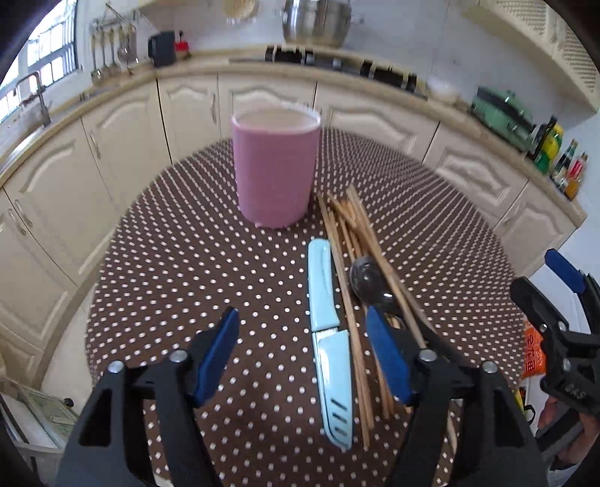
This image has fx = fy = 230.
If I drew a straight line from the brown white-dotted cloth @ (180, 262) to pixel (276, 143), how long would it be?
Answer: 0.144 meters.
Order the light-blue sheathed knife and pixel (257, 222) by distance to the camera: which is closest?
Answer: The light-blue sheathed knife.
The pink cylindrical holder is how far from the camera?
Answer: 0.188 meters.
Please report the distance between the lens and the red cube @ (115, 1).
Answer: Not in view.
